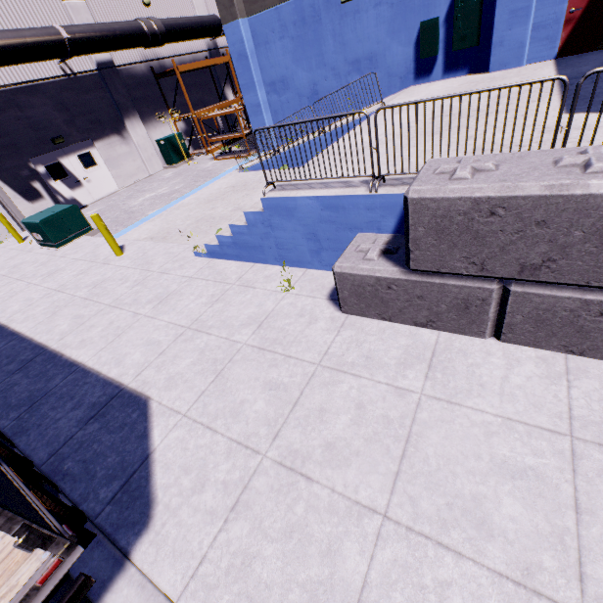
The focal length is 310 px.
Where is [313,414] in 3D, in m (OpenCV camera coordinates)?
(0.13, 1.25, 3.47)

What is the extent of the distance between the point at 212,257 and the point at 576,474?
22.0 feet

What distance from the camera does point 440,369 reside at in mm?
3552

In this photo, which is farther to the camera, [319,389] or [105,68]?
[105,68]

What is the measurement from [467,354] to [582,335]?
41.6 inches

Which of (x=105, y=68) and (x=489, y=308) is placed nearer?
(x=489, y=308)

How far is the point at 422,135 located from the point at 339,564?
265 inches

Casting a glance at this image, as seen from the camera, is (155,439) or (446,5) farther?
(446,5)

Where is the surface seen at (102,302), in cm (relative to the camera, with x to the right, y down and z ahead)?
(-425, 3, 667)

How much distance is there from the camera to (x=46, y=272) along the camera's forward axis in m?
8.90

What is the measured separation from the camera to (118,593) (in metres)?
2.57

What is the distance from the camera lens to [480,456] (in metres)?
2.78

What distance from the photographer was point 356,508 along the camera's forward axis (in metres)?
2.68

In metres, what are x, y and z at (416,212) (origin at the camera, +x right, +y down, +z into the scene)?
(1.17, -0.90, 3.18)

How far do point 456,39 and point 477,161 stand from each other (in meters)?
10.3

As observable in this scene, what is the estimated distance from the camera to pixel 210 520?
2.87m

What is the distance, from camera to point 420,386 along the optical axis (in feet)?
11.3

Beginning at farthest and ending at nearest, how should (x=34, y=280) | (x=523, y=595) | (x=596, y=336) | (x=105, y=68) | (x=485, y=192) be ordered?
(x=105, y=68)
(x=34, y=280)
(x=596, y=336)
(x=485, y=192)
(x=523, y=595)

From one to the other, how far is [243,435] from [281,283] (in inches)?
107

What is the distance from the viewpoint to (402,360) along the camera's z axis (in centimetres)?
376

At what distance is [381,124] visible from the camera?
7658 millimetres

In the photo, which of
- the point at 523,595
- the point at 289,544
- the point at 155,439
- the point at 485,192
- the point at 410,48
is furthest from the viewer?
the point at 410,48

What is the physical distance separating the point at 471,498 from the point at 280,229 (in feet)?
14.9
